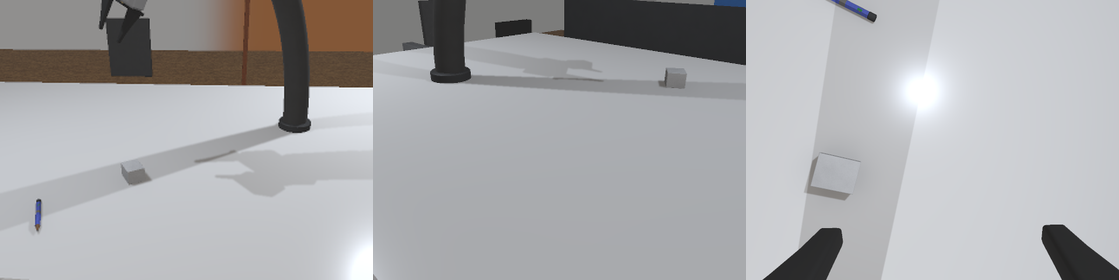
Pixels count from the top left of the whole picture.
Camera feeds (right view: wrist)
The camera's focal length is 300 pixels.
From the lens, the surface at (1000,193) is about 43.8 cm away.
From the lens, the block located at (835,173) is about 35.1 cm away.
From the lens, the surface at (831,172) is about 35.0 cm away.
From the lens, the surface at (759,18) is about 36.8 cm away.
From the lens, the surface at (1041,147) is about 45.8 cm away.
